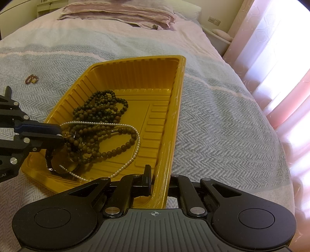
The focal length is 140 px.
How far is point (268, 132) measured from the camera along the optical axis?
0.34 metres

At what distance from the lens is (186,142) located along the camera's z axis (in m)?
0.25

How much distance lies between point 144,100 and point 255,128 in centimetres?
30.9

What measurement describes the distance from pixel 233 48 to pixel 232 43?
75mm

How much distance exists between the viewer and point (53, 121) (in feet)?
0.63

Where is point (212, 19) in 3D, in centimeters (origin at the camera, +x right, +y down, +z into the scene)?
(77.7, -156.4, 139.5)

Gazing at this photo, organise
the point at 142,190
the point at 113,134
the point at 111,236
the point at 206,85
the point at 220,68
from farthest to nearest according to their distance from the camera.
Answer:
1. the point at 220,68
2. the point at 206,85
3. the point at 113,134
4. the point at 142,190
5. the point at 111,236

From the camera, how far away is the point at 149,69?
0.26 metres

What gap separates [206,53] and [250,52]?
0.94m

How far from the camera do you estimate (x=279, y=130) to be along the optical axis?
2.333ft

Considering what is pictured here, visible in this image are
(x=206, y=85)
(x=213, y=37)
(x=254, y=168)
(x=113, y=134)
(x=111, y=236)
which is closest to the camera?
(x=111, y=236)

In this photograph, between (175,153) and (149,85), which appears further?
(149,85)

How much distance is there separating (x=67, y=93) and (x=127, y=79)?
0.13 meters

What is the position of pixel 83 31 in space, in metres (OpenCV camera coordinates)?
(-0.310, -0.440, 0.448)

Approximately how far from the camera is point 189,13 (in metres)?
1.24

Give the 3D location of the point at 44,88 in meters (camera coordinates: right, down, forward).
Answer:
(-0.267, -0.111, 0.261)

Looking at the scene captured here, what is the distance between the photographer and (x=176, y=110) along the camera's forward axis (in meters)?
0.15

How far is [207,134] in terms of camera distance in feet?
0.91

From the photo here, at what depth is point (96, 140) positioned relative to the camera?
0.698ft

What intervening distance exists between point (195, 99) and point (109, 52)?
314 mm

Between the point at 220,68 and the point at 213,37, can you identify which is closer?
the point at 220,68

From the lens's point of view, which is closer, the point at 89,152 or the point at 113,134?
the point at 89,152

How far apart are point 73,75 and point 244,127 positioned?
1.469 feet
